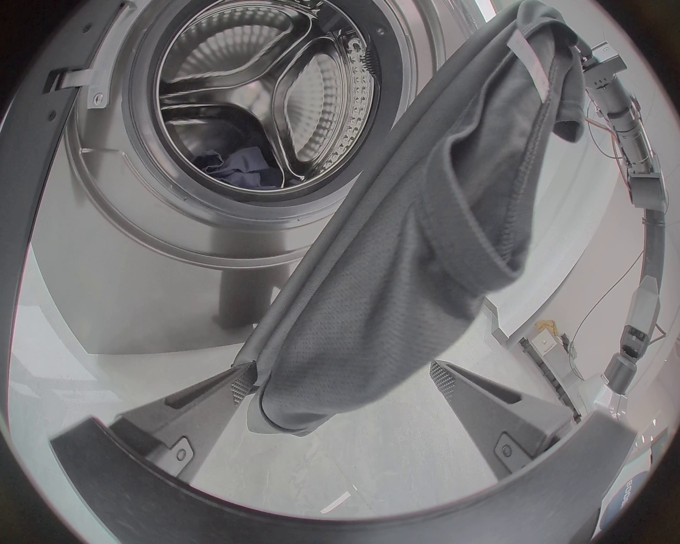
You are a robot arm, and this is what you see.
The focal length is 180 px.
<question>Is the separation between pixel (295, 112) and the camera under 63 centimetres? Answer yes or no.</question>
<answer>yes</answer>
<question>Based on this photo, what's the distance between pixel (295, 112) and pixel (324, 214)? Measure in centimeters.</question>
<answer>Straight-line distance, pixel (295, 112) to pixel (324, 214): 32.5 centimetres.</answer>
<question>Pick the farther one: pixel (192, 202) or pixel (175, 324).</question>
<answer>Between pixel (192, 202) and pixel (175, 324), the object deeper in the scene is pixel (175, 324).</answer>
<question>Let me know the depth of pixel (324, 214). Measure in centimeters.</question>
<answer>Along the camera's viewing axis, pixel (324, 214) is 26.2 centimetres out.</answer>
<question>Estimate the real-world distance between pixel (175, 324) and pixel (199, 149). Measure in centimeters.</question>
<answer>Taking depth into account, pixel (175, 324) and pixel (199, 149) are 37.4 centimetres apart.</answer>
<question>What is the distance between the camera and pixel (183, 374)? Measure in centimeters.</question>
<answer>Pixel (183, 374) sits 25.2 centimetres from the camera.</answer>
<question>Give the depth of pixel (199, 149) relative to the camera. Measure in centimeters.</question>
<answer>Pixel (199, 149) sits 30.5 centimetres from the camera.</answer>
